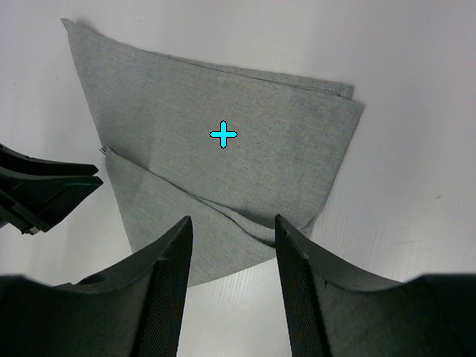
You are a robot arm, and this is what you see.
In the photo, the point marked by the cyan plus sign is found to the left of the gripper.
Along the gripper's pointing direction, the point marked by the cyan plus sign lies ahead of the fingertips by 20.0 centimetres.
